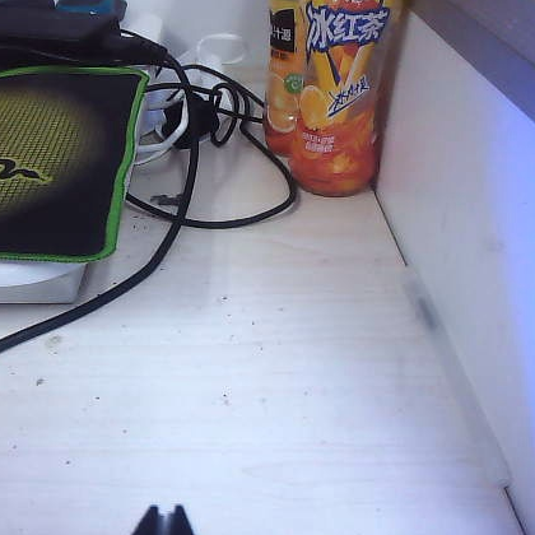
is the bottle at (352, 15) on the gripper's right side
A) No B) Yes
B) Yes

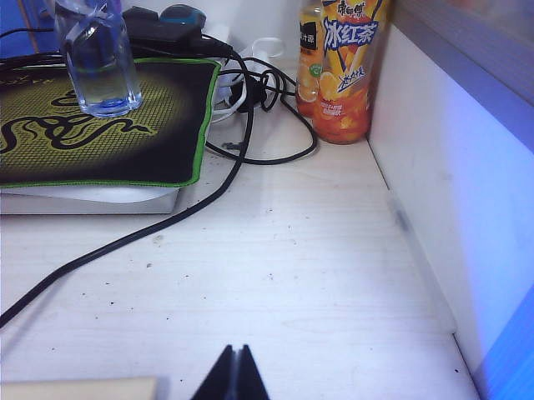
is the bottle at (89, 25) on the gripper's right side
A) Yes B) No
B) No

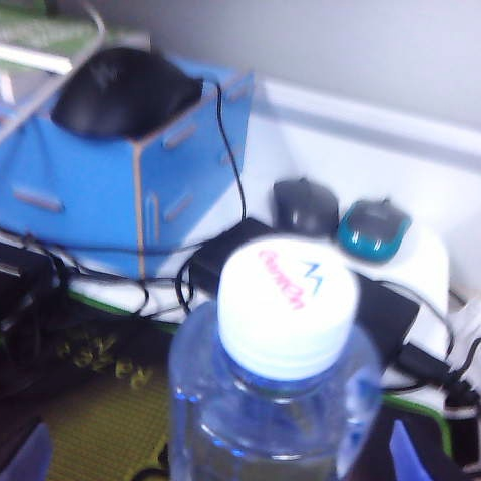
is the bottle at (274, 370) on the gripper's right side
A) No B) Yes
B) Yes

